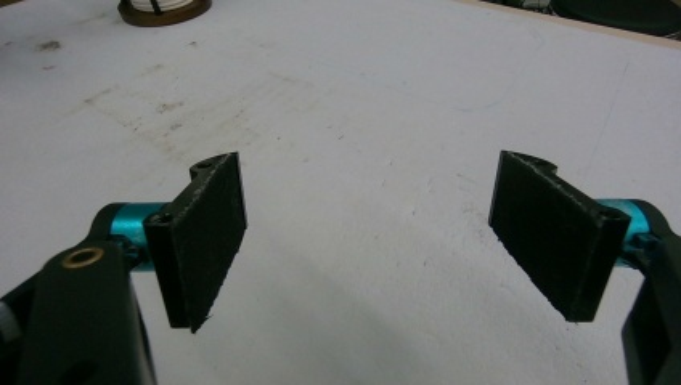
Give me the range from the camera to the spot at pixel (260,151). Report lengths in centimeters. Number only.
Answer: 24.2
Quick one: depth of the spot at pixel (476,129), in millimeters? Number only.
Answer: 248
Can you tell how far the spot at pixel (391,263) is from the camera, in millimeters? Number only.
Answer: 179
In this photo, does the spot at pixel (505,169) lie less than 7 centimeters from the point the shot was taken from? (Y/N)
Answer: N
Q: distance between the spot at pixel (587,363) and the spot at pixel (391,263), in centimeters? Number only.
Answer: 9.1
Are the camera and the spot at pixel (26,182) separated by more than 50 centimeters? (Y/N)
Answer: N
